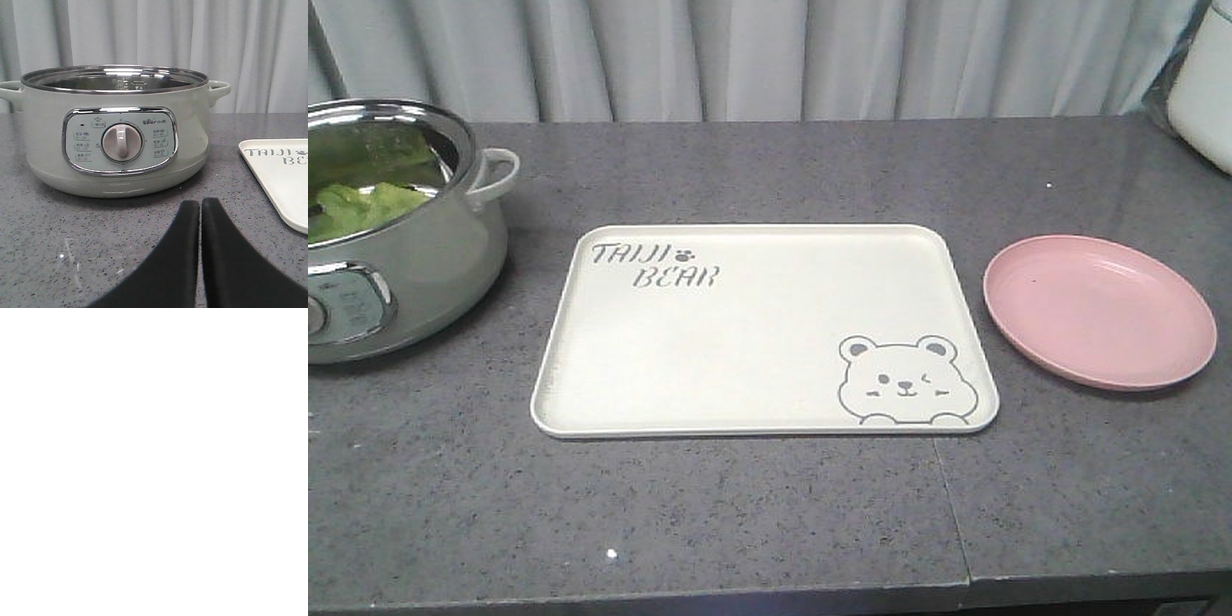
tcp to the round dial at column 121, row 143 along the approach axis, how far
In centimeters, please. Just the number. 19.5
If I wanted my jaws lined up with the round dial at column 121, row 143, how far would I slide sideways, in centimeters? left by 7.4
